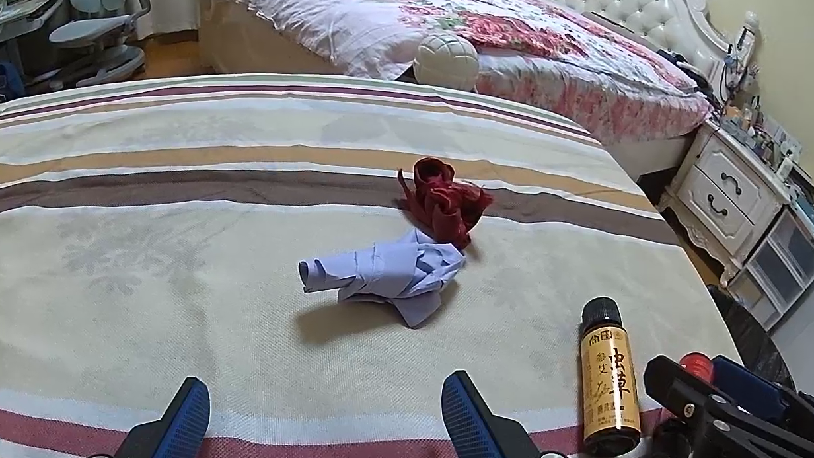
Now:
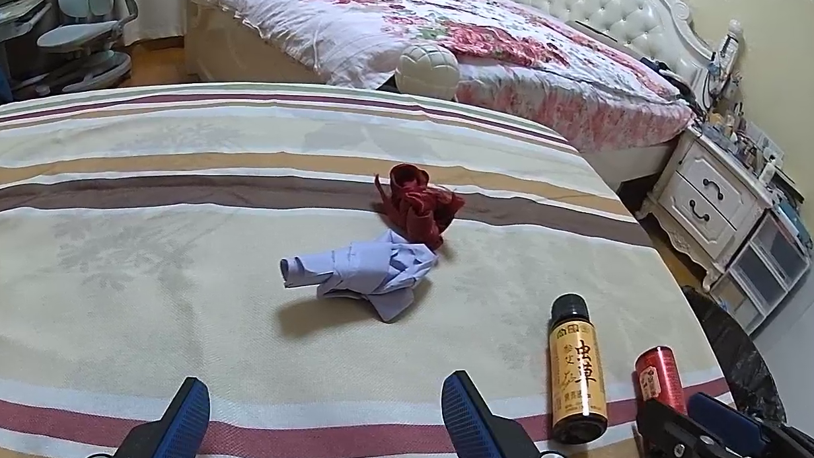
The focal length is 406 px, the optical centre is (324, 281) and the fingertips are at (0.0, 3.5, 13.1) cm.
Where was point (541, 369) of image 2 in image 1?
[572, 378]
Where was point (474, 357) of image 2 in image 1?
[503, 365]
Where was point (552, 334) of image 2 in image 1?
[584, 341]
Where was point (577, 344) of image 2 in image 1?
[610, 352]
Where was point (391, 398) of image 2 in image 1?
[416, 411]
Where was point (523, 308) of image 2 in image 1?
[553, 313]
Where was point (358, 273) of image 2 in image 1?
[383, 277]
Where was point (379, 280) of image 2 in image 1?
[405, 283]
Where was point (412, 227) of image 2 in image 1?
[439, 225]
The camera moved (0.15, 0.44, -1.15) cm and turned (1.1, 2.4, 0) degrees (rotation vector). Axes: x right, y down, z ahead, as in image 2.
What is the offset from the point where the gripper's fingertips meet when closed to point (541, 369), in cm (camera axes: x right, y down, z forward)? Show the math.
Match in image 1: (572, 378)
Lens distortion: too large to triangulate
Depth by eye ≈ 16.4 cm
Right of the camera ≈ 10.0 cm
Down from the camera ≈ 4.0 cm
Offset = (right, down, depth) − fingertips = (10.0, 4.0, 16.4) − (0.0, 3.5, 13.1) = (10.0, 0.5, 3.3) cm
Would the fingertips close on that exact spot? no
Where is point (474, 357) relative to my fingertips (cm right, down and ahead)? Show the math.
Match in image 1: (503, 365)
Lens distortion: too large to triangulate
Depth by eye ≈ 16.5 cm
Right of the camera ≈ 6.5 cm
Down from the camera ≈ 3.3 cm
Offset = (right, down, depth) − fingertips = (6.5, 3.3, 16.5) − (0.0, 3.5, 13.1) = (6.5, -0.2, 3.4) cm
Would the fingertips close on that exact spot? no
